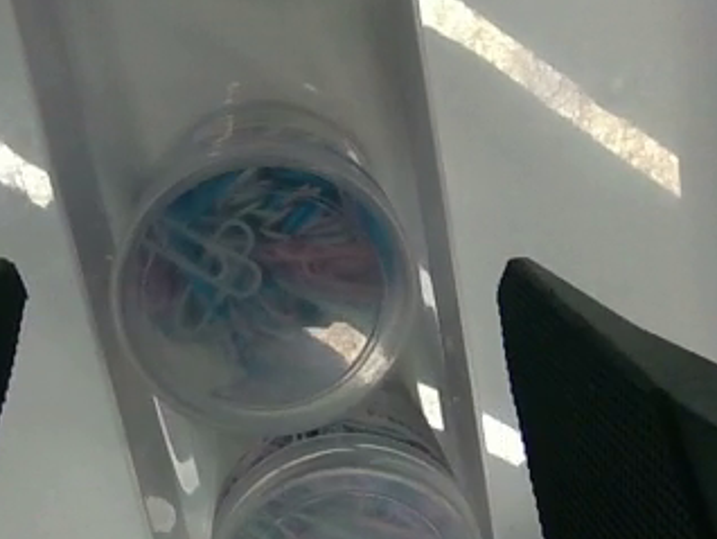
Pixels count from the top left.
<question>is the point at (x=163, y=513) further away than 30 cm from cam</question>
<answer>nope</answer>
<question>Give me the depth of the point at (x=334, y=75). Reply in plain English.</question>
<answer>20.8 cm, roughly.</answer>
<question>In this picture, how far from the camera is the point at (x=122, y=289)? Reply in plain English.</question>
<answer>16.7 cm.</answer>
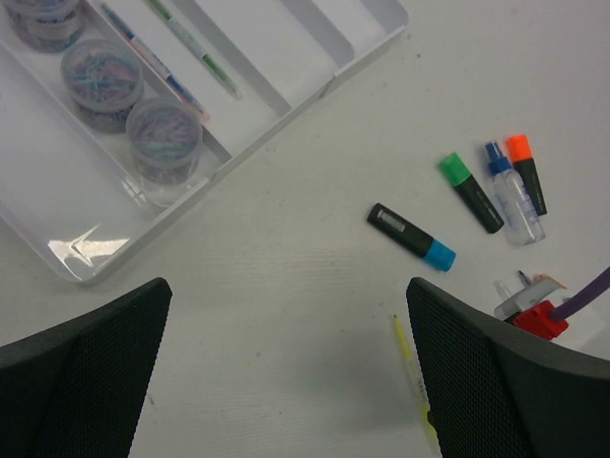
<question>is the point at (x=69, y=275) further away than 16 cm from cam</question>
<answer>yep</answer>
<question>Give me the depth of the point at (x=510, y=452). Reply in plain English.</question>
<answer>7.7 cm, roughly.</answer>
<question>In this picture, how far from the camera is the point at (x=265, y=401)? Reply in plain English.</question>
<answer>35.4 cm.</answer>
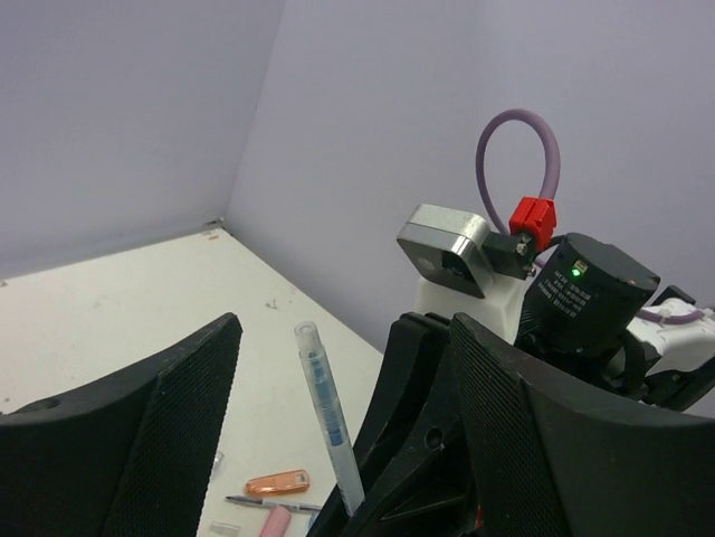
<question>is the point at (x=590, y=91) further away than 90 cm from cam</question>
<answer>nope</answer>
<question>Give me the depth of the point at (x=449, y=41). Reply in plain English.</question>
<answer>72.0 cm, roughly.</answer>
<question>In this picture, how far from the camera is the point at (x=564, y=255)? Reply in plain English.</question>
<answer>24.5 cm.</answer>
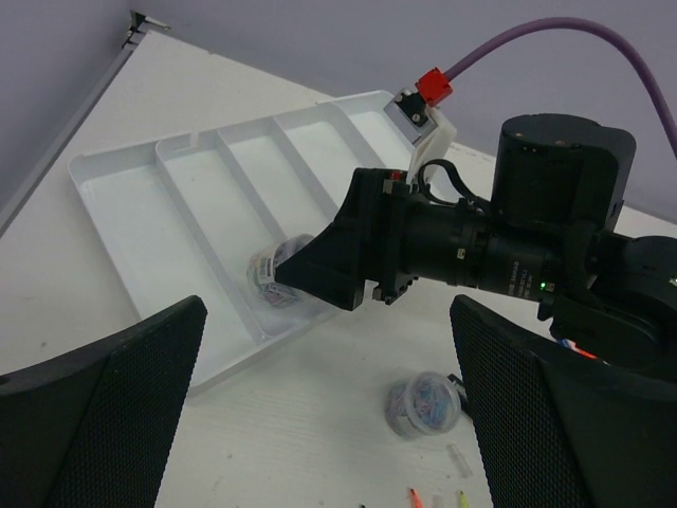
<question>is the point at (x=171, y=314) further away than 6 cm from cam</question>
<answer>yep</answer>
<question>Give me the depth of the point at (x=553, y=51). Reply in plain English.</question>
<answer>58.0 cm, roughly.</answer>
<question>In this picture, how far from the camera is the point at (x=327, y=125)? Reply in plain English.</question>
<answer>60.7 cm.</answer>
